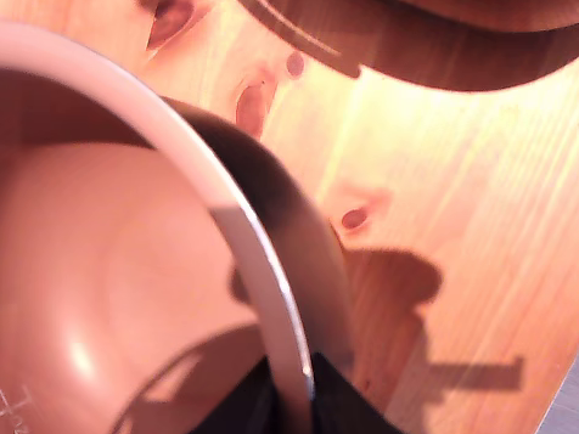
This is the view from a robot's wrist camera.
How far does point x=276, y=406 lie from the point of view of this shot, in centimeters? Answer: about 11.0 cm
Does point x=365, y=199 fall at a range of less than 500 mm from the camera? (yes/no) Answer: yes
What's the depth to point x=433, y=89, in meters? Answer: about 0.341 m
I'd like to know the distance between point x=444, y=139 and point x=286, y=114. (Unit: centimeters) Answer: about 10.1 cm
